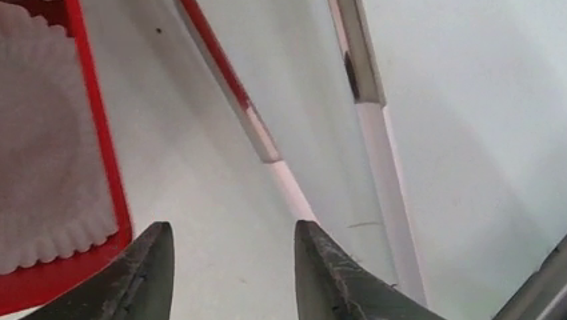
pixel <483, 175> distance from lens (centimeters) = 25
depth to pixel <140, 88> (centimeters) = 20
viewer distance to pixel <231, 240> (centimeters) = 22
